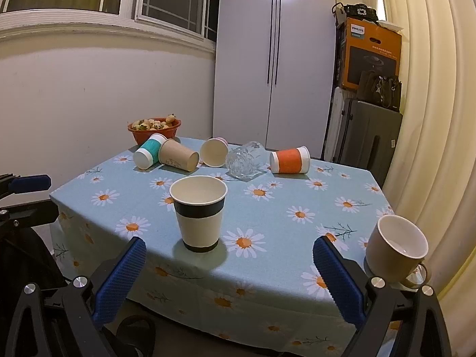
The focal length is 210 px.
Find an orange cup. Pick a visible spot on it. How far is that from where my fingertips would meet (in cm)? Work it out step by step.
Where the fingertips would meet: at (229, 239), depth ≈ 12.9 cm
Orange cup: at (293, 160), depth ≈ 49.3 cm
Forward = object depth − fingertip depth = 49.3 − 12.9 = 36.4 cm
Right of the fingertips ≈ 16.1 cm
Down from the fingertips ≈ -8.8 cm
Distance = √(forward² + right² + down²) = √(36.4² + 16.1² + (-8.8)²) = 40.8 cm
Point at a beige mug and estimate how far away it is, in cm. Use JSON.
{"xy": [391, 258], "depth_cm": 19.5}
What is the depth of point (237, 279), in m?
0.25
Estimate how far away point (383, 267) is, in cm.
20.9
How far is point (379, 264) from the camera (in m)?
0.21
